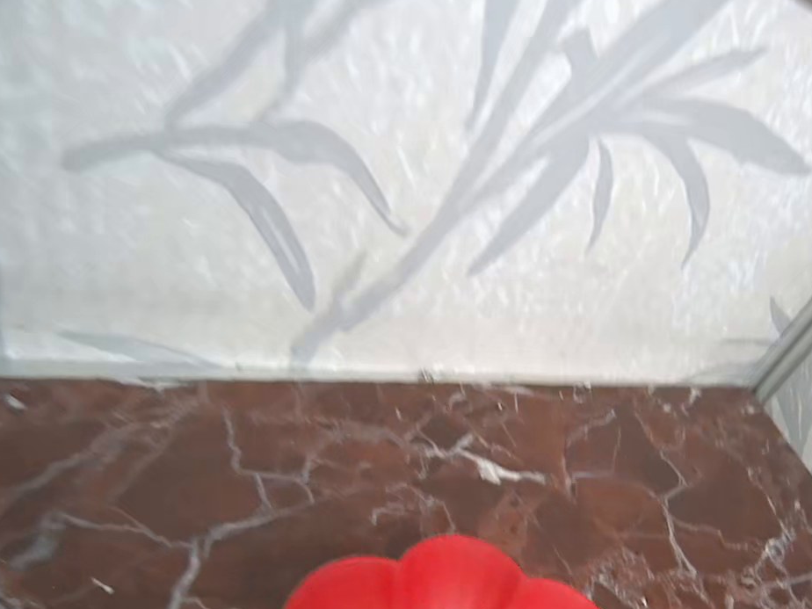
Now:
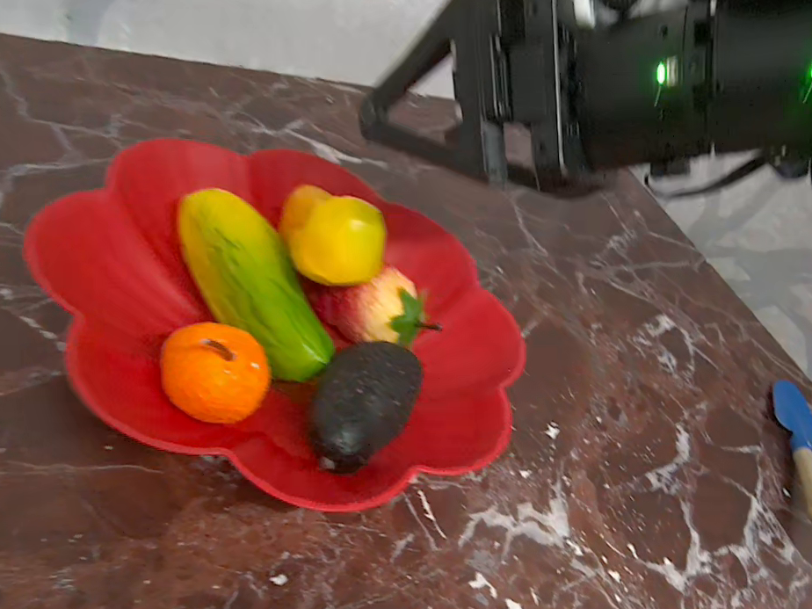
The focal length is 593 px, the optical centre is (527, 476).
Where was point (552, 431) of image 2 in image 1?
out of view
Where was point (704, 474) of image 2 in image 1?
out of view
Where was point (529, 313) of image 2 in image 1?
out of view
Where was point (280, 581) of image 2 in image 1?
out of view
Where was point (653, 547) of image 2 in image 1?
out of view
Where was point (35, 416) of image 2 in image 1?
out of view
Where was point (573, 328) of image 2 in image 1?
out of view
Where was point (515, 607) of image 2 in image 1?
out of view
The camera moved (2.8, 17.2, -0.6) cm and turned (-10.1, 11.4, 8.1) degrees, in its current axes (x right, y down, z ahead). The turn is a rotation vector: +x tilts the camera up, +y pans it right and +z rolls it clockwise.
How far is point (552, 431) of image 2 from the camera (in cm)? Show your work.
In image 1: out of view, so can't triangulate
Depth by eye ≈ 44.0 cm
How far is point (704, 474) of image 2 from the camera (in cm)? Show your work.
In image 1: out of view, so can't triangulate
Depth by eye ≈ 49.8 cm
